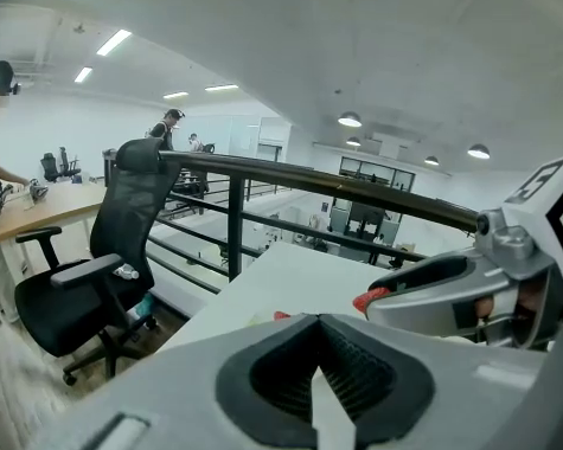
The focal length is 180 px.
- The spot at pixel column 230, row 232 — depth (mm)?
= 845
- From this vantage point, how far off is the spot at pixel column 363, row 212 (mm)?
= 7064
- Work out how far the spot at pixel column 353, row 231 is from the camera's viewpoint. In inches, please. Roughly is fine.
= 297
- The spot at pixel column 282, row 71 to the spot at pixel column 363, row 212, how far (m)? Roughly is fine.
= 6.00
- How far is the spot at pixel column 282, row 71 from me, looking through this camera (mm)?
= 2808
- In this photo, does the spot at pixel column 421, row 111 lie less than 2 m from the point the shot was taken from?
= No
